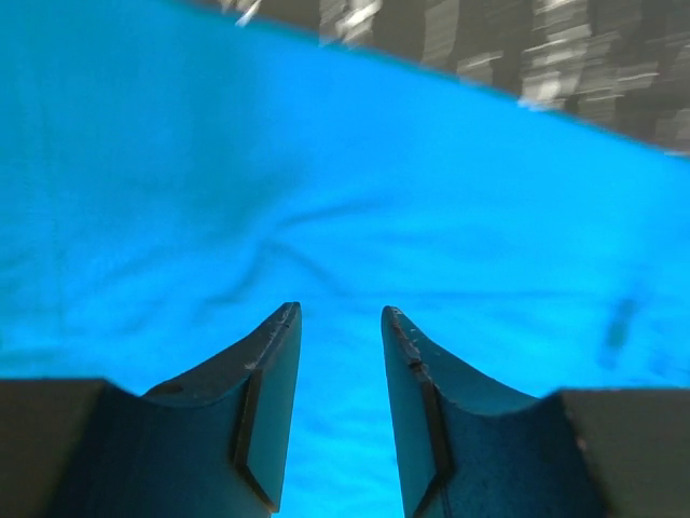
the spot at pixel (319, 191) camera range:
7.6 in
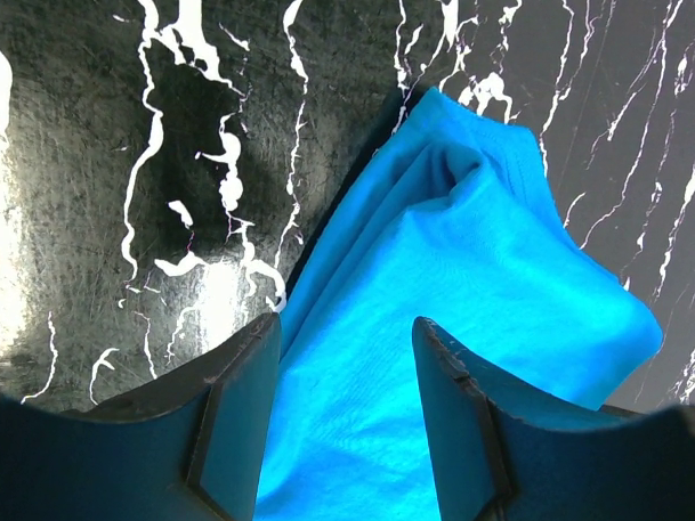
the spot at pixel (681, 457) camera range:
1.4 in
